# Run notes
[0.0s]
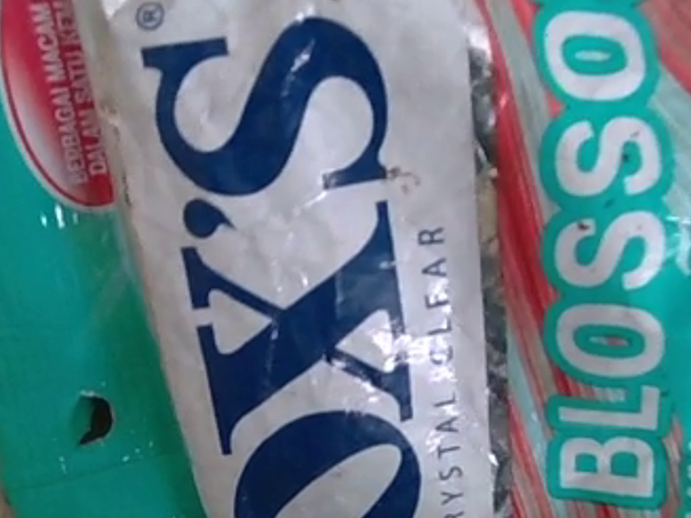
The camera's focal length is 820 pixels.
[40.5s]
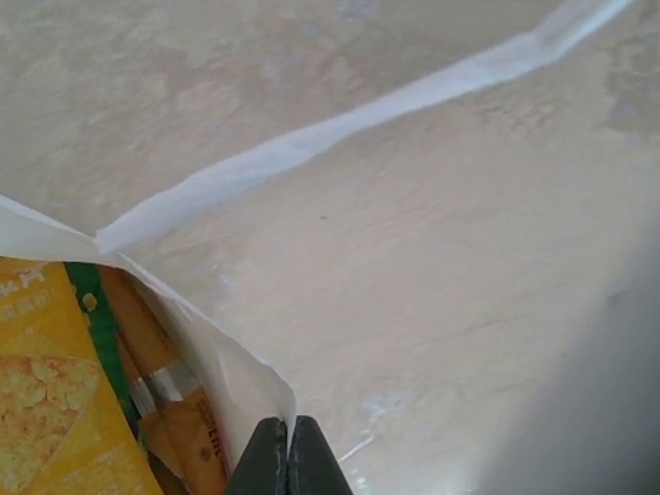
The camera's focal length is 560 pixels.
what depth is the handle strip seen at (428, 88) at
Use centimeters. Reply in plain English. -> From the look of it, the handle strip seen at (428, 88) is 39.0 cm from the camera.
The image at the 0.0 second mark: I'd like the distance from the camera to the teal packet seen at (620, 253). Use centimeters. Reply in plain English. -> Looking through the camera, the teal packet seen at (620, 253) is about 8.2 cm away.
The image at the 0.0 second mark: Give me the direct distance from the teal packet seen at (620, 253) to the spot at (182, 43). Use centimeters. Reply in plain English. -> The spot at (182, 43) lies at a distance from the teal packet seen at (620, 253) of about 4.6 cm.
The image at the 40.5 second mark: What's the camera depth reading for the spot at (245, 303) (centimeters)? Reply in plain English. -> The depth of the spot at (245, 303) is 34.0 cm.
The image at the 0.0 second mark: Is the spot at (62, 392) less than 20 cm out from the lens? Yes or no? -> yes
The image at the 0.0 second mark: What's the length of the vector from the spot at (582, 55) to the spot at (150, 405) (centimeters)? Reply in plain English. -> The straight-line distance between the spot at (582, 55) and the spot at (150, 405) is 5.5 cm.
